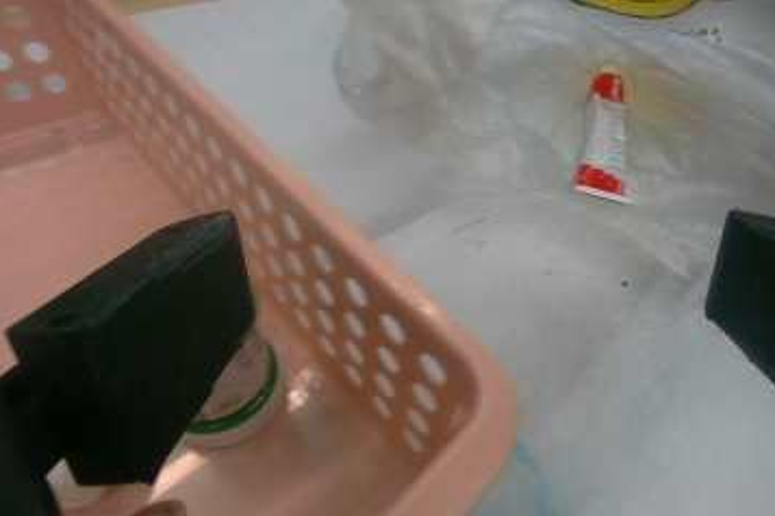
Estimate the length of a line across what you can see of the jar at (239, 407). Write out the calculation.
Physical size ≈ 3.6 cm
Edges: (213, 448), (275, 351)
Apparent size = √((275 − 213)² + (448 − 351)²) = 115 px
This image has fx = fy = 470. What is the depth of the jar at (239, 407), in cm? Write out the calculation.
Depth = focal length × physical size / apparent size = 470 × 3.6 / 115 = 14.7 cm
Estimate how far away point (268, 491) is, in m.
0.15
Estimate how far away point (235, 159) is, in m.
0.14
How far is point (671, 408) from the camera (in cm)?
19.4
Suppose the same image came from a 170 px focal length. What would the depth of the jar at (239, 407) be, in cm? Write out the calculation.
Depth = focal length × physical size / apparent size = 170 × 3.6 / 115 = 5.3 cm
